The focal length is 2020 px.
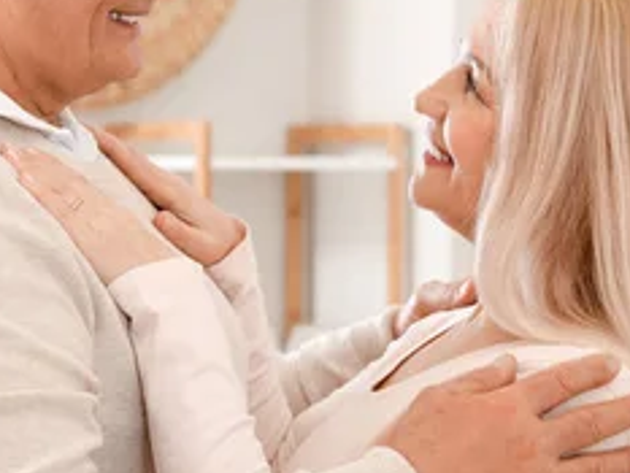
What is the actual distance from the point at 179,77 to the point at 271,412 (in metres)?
2.42

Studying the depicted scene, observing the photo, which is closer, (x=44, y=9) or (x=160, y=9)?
(x=44, y=9)

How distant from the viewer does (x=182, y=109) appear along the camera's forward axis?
4109mm

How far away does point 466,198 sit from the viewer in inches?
66.4

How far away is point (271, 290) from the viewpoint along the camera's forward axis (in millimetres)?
4226

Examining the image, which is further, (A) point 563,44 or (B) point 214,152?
(B) point 214,152

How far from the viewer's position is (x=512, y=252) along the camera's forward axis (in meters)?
1.60

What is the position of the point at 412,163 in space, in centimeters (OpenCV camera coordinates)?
(18, -14, 377)

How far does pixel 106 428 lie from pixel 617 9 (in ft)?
1.66

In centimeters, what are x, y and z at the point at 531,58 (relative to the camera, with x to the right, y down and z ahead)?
(17, -14, 159)

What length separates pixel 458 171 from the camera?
66.0 inches

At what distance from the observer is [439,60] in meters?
3.69

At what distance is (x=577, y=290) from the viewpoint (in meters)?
1.64

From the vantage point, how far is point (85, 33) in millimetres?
1586

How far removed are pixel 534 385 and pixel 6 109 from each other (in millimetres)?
451

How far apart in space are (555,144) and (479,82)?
0.11 meters

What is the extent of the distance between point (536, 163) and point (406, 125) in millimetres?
2214

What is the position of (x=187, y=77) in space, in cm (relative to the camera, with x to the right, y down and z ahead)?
(-26, -32, 410)

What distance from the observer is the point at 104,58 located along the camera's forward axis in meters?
1.62

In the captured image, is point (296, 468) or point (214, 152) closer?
point (296, 468)

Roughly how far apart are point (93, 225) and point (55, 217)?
1.2 inches
